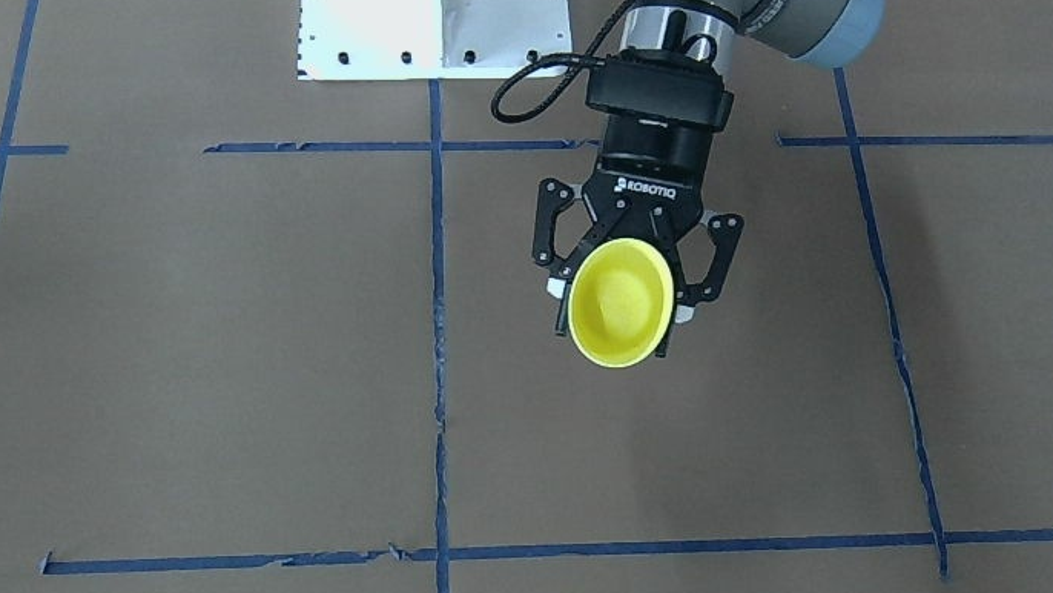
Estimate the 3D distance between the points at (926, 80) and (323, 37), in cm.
60.0
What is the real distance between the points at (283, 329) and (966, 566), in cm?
59.8
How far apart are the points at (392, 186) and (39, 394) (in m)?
0.354
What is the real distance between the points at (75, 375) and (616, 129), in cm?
49.3
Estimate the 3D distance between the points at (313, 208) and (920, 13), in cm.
65.7
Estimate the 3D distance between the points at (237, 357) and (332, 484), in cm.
14.4
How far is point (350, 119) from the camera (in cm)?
100.6
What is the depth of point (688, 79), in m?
0.631
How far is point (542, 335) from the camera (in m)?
0.919
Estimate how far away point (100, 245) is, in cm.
93.1
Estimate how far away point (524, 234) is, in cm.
96.0
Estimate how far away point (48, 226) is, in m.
0.942
